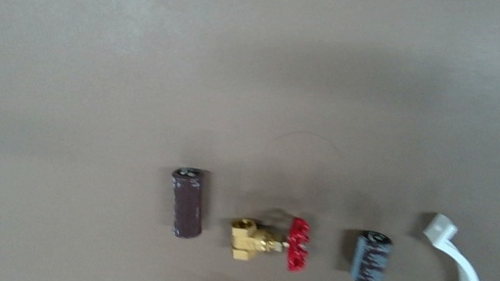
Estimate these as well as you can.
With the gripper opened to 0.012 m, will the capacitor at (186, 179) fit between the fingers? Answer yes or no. no
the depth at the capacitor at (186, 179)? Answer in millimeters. about 357 mm
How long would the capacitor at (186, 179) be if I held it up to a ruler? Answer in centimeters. about 6.6 cm
